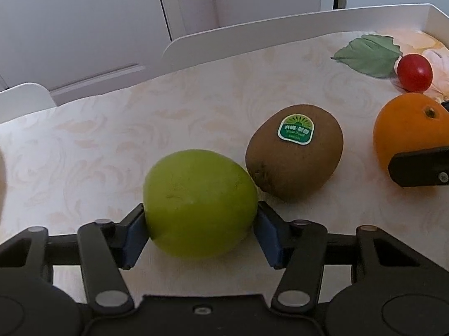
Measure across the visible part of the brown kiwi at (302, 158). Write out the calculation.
Actual span ~ 4.7 cm
Edge pixels: (265, 121), (326, 182)
Span in the image = sqrt((326 - 265)**2 + (182 - 121)**2) = 86 px
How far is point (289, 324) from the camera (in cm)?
5.3
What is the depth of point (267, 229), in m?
0.119
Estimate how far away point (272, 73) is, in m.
0.238
